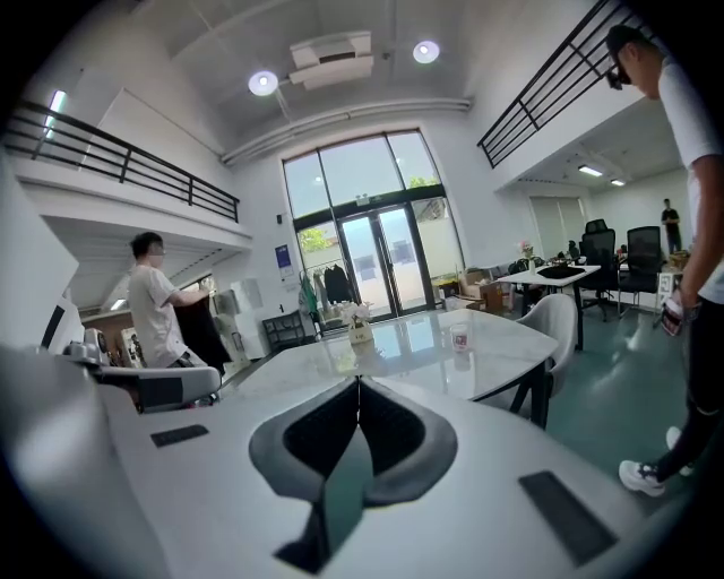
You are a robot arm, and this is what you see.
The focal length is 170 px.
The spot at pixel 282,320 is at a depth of 3.25 m.
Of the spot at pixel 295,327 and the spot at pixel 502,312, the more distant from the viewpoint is the spot at pixel 295,327.
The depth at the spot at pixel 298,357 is 0.79 m.
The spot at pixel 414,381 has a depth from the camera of 0.42 m.
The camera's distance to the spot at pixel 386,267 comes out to 3.48 m.
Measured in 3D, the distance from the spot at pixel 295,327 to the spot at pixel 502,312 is 3.72 m.
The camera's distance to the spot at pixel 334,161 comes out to 3.34 m.
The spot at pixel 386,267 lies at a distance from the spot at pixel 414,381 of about 3.18 m.
